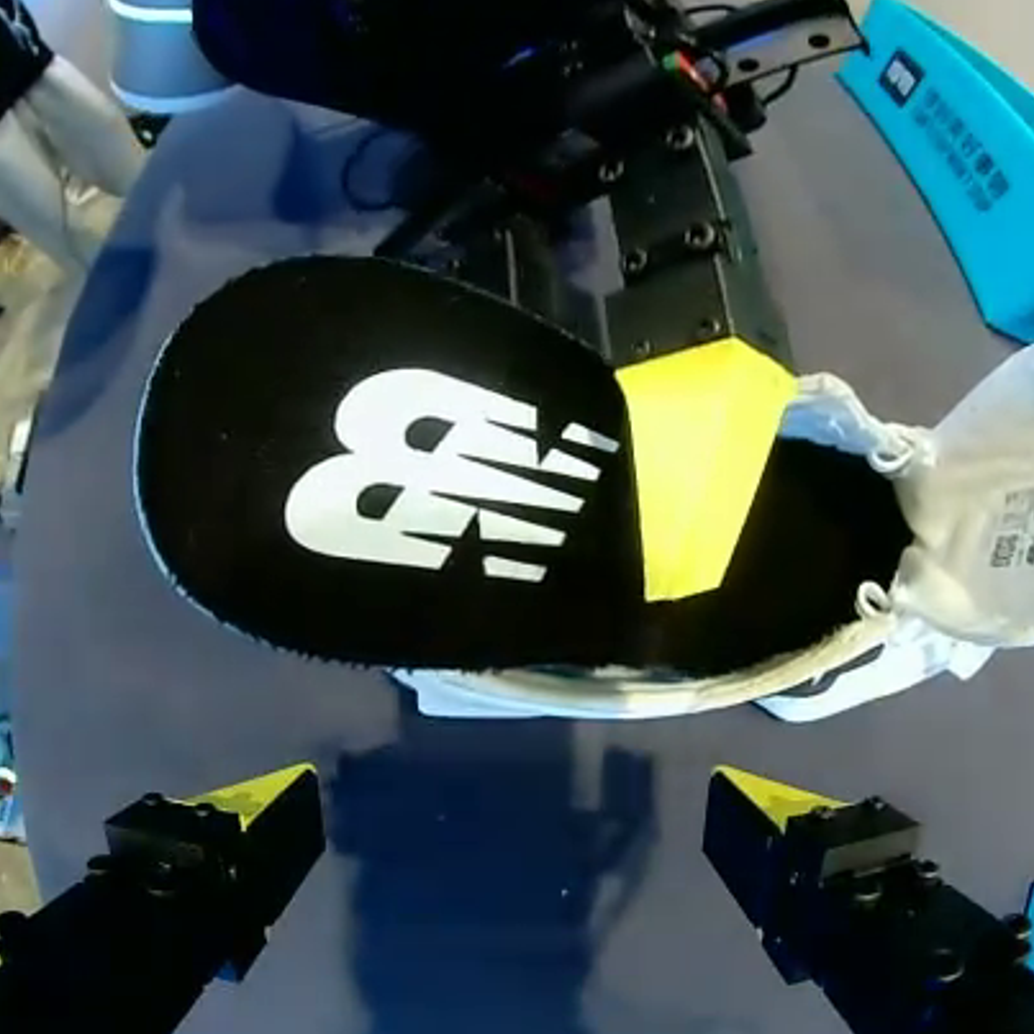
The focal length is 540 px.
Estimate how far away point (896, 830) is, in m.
0.060
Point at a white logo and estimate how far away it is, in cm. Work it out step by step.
Position in the image: (432, 481)
Opposite edges: (416, 567), (476, 387)
Size in pixels = √((476 - 416)² + (567 - 387)²) = 190 px
Physical size ≈ 2.5 cm
Depth = focal length · physical size / size in pixels = 540 · 2.5 / 190 = 7.1 cm
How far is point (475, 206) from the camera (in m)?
0.100
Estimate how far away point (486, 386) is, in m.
0.069
